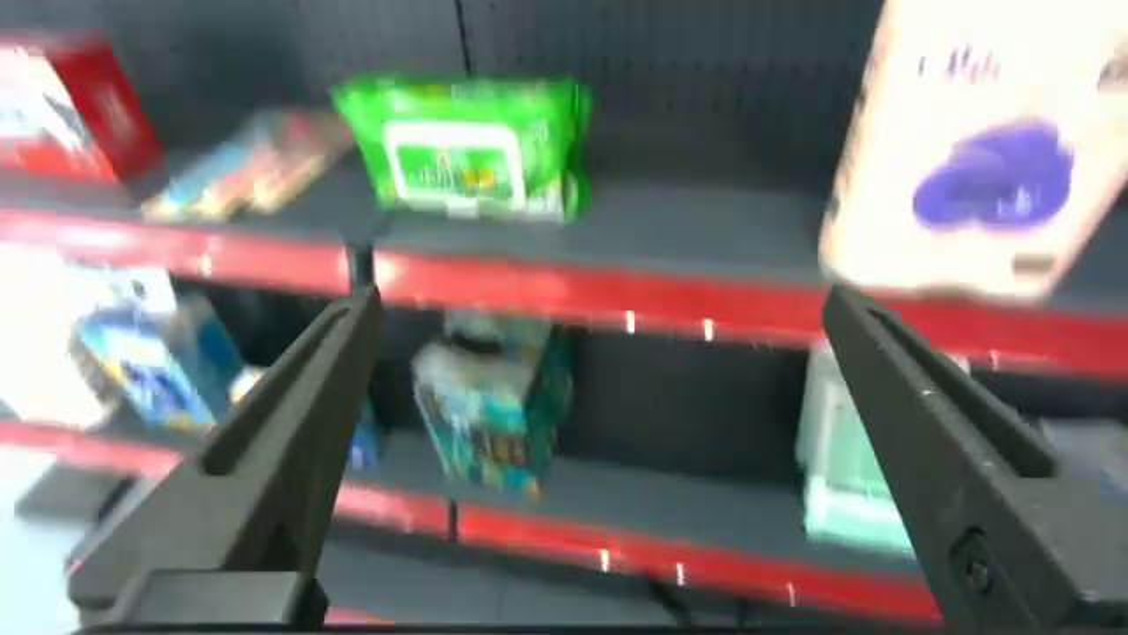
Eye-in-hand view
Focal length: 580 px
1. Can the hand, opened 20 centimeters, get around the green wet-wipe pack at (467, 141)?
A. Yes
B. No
A
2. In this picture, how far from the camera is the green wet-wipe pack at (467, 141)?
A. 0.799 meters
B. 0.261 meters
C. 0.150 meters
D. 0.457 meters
D
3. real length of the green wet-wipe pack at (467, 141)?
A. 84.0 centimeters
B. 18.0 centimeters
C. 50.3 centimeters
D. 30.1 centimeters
B
